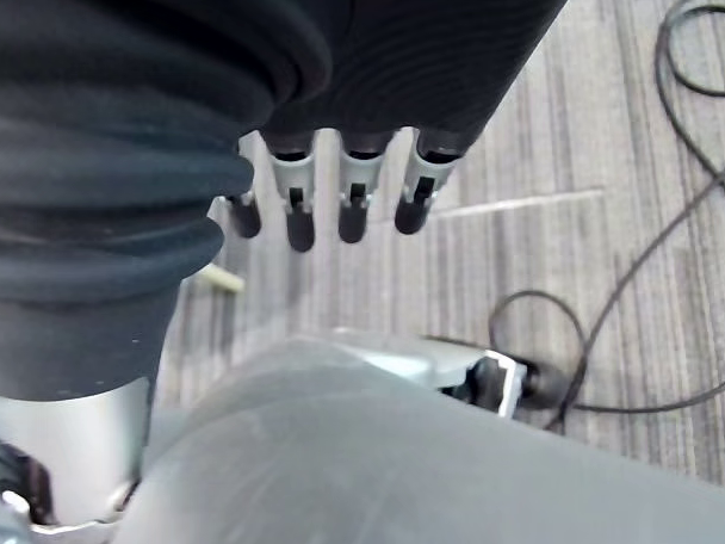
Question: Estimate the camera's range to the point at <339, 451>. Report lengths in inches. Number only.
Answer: 4.6

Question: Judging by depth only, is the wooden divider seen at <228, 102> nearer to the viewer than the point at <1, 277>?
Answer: Not in the image.

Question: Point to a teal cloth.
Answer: Can't see any teal cloth.

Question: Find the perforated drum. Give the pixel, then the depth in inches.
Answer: Can't see any perforated drum.

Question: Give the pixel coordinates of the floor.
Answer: <600, 167>

